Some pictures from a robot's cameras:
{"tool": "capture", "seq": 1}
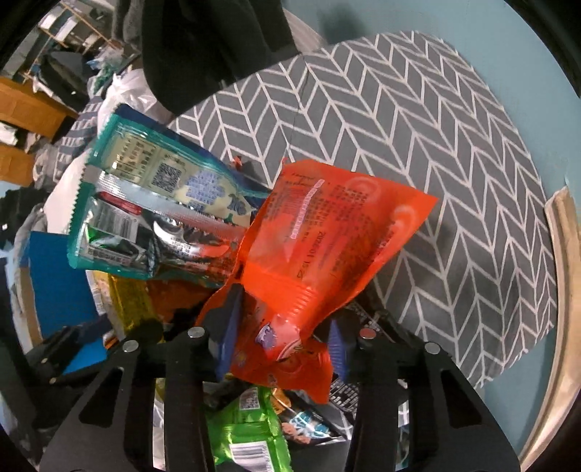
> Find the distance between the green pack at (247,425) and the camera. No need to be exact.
99 mm
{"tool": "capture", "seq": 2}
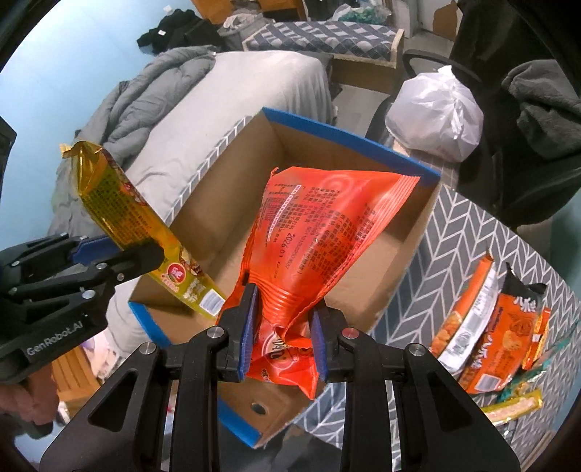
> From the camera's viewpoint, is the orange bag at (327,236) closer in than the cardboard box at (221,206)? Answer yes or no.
yes
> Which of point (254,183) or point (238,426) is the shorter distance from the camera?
point (238,426)
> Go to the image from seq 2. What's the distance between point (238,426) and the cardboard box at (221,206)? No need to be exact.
245 mm
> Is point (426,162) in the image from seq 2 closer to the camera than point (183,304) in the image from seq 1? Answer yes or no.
no
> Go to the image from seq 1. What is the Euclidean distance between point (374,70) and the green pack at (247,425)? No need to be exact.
299 mm
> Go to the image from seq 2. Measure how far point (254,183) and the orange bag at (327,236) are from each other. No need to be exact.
227 mm
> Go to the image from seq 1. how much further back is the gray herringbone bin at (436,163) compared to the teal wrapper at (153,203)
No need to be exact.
38 mm
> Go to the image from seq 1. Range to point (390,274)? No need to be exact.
145 mm
